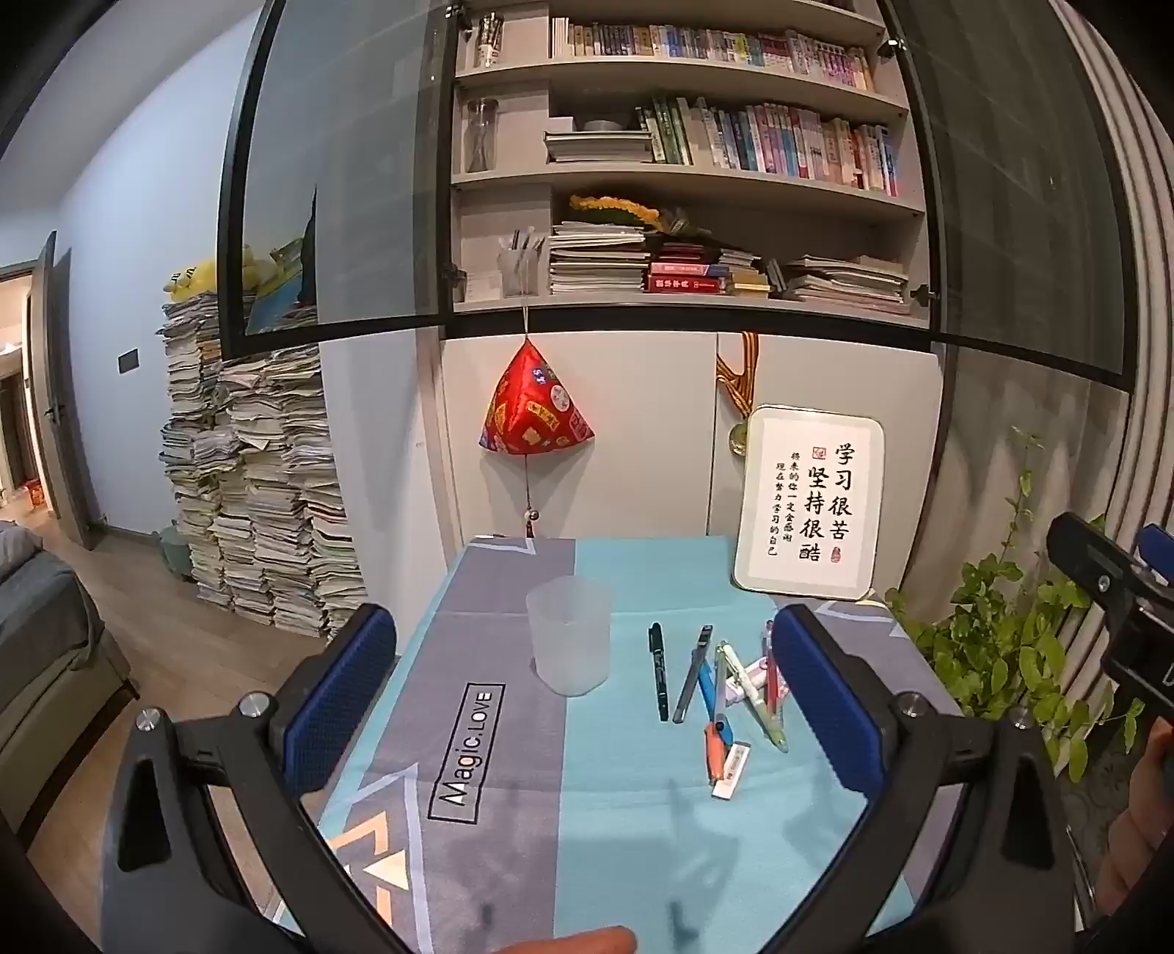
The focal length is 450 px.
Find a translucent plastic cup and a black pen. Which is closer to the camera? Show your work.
Translucent plastic cup: at (564, 660), depth ≈ 38.1 cm
Black pen: at (654, 634), depth ≈ 47.5 cm
Depths: 38.1 < 47.5
Closer to the camera: translucent plastic cup
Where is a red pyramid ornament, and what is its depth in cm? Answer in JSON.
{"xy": [532, 415], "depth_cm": 70.1}
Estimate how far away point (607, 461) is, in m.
0.866
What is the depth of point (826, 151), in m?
0.729
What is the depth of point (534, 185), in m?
0.767
